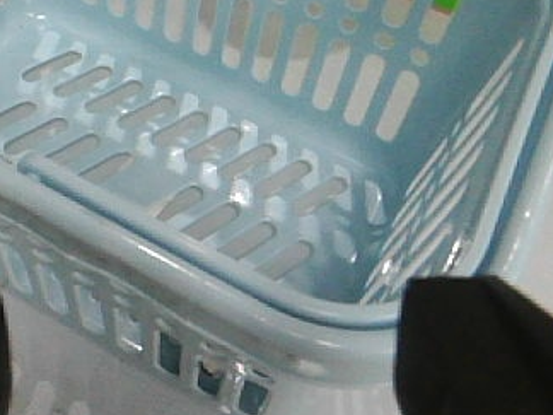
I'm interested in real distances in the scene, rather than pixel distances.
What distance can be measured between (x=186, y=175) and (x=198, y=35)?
8.1cm

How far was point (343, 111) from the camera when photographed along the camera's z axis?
1.508 feet

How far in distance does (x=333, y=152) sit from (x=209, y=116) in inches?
2.89

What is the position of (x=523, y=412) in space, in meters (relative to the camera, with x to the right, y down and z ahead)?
(0.025, 0.020, 0.092)

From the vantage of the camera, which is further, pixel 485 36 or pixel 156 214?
pixel 156 214

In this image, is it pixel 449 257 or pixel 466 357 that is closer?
pixel 466 357

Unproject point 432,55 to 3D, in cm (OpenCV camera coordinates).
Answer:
(7.4, -7.2, 40.4)

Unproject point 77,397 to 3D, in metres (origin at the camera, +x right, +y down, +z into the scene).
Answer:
(-0.092, 0.087, 0.395)

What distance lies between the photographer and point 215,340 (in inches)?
9.55

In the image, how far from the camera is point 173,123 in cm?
47.3

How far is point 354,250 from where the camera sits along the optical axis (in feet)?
1.477

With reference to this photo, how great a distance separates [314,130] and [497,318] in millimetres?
375

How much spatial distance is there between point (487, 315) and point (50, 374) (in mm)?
325

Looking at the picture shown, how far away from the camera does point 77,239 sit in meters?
0.236

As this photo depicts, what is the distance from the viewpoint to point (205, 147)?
18.43 inches

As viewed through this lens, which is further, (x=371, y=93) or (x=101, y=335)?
(x=371, y=93)

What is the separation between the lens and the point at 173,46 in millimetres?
479

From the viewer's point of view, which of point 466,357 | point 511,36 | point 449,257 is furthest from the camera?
point 511,36

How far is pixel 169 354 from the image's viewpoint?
0.375 metres

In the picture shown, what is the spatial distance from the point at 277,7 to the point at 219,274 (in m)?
0.225

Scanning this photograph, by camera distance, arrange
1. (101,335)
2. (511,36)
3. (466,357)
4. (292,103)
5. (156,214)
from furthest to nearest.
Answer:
(292,103), (156,214), (101,335), (511,36), (466,357)

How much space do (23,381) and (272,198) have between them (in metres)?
0.157

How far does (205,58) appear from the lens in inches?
18.68
